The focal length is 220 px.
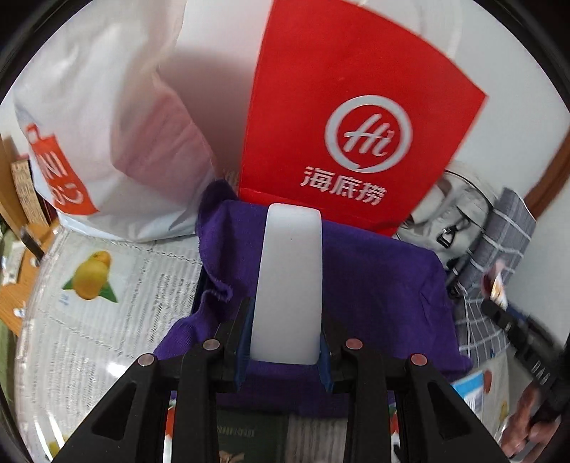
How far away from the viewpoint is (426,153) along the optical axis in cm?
17.7

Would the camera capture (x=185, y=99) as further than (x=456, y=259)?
No

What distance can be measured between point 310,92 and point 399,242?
232 mm

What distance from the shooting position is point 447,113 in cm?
13.5

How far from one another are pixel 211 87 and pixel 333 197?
0.717 ft

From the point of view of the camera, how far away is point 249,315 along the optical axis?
0.095 metres

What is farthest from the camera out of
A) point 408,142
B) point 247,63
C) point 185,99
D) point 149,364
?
point 185,99

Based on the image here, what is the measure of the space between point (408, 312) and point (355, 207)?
0.162 meters

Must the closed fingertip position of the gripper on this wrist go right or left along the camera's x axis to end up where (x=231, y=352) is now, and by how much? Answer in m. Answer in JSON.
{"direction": "left", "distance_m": 0.018}

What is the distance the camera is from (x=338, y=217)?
0.261 metres

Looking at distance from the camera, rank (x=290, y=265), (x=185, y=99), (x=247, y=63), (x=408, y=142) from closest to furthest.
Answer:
(x=290, y=265)
(x=408, y=142)
(x=247, y=63)
(x=185, y=99)

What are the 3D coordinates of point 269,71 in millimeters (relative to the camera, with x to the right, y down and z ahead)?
(-10, -141, 133)

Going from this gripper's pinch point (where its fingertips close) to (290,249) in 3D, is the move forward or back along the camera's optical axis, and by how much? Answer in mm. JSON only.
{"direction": "back", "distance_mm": 22}

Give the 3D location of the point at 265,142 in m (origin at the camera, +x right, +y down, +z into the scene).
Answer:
(-0.016, -0.099, 0.191)

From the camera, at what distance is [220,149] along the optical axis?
10.69 inches

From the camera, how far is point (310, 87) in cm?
14.3

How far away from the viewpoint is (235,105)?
0.246m

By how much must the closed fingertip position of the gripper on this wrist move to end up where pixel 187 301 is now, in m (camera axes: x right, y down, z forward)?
(-0.096, 0.021, 0.076)

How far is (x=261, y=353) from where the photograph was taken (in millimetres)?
84

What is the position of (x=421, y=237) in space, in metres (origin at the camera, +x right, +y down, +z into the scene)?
(0.220, -0.016, 0.294)

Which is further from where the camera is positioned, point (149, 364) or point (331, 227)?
point (331, 227)

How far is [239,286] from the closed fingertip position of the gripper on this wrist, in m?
0.104

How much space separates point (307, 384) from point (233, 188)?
23.1 centimetres

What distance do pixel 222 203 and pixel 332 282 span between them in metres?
0.158

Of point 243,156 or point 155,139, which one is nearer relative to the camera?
point 155,139

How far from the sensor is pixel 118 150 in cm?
10.4

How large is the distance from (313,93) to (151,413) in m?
0.215
